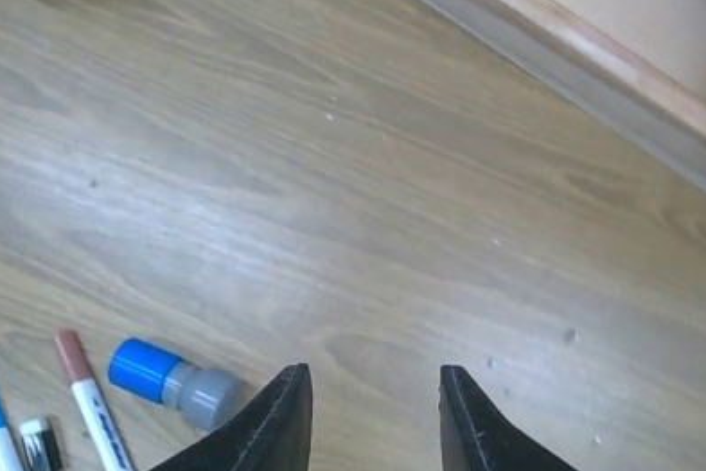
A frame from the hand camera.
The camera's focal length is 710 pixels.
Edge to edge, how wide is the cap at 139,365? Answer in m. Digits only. 0.031
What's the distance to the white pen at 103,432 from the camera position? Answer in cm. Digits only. 37.6
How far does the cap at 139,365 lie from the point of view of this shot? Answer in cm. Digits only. 36.5
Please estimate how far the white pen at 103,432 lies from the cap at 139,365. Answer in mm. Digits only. 45
